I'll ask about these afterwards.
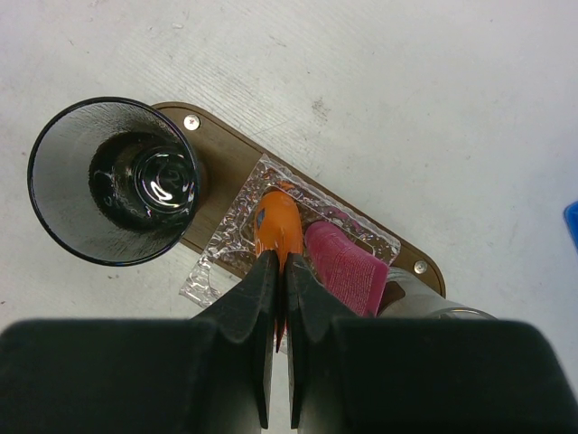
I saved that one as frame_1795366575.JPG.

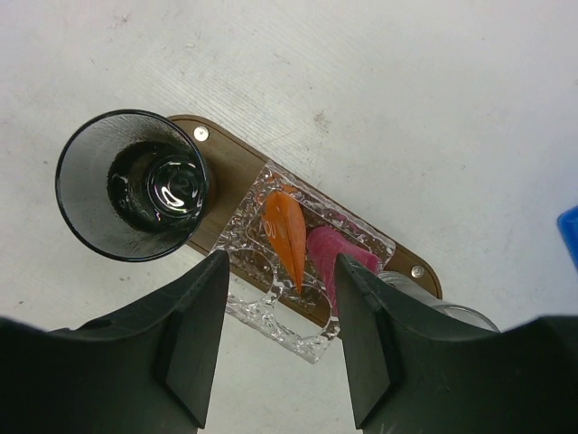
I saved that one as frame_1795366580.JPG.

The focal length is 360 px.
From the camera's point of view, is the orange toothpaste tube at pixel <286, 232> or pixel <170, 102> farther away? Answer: pixel <170, 102>
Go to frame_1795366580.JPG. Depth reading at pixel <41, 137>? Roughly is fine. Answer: approximately 0.32 m
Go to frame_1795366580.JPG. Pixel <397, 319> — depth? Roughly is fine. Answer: approximately 0.08 m
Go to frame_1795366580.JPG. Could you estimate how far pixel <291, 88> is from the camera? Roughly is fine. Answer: approximately 0.32 m
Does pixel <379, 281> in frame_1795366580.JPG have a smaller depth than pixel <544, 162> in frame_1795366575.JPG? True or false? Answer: true
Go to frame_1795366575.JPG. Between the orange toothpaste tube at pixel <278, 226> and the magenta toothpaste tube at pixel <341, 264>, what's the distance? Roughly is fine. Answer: approximately 0.03 m
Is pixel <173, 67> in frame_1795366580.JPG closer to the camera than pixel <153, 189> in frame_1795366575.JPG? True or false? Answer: false
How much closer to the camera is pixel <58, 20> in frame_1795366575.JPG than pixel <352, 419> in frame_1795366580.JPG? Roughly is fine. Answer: 0.08 m
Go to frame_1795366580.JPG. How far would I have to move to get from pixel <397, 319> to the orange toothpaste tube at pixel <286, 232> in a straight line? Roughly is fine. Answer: approximately 0.09 m
